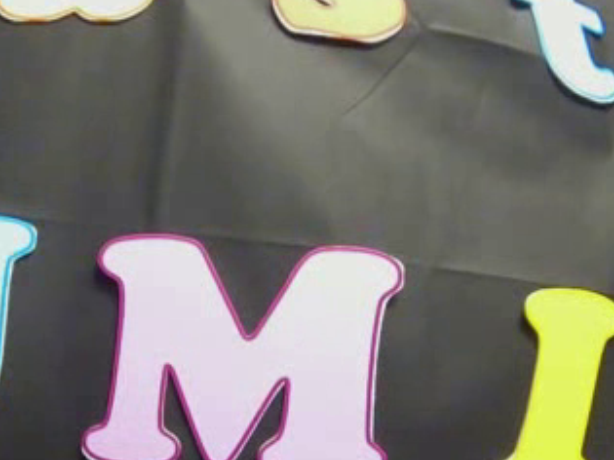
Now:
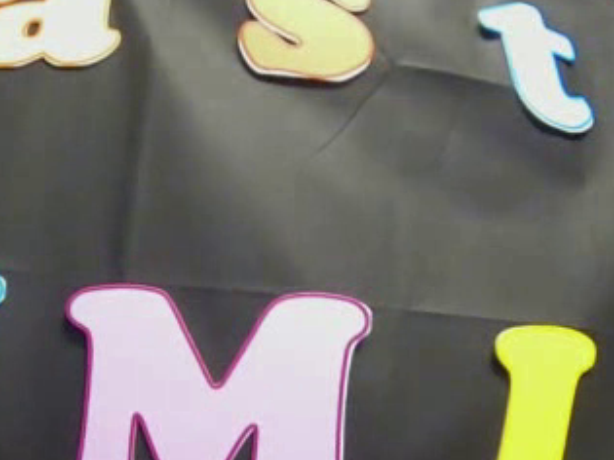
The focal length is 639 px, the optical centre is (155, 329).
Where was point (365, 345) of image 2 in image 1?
[397, 301]
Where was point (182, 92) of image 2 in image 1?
[215, 48]
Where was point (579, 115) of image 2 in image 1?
[607, 87]
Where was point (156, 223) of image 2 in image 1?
[190, 174]
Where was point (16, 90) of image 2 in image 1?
[48, 44]
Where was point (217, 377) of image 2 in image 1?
[249, 328]
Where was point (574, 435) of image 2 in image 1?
[598, 400]
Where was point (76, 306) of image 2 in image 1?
[109, 256]
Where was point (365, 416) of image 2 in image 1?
[395, 372]
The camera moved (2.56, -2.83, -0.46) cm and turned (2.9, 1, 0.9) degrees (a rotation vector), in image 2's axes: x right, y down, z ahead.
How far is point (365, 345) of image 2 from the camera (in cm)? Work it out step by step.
Same point in image 1: (397, 301)
Lens distortion: too large to triangulate
Depth ≈ 75.1 cm
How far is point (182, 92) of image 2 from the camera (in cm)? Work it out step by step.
Same point in image 1: (215, 48)
Lens distortion: too large to triangulate
Depth ≈ 80.9 cm
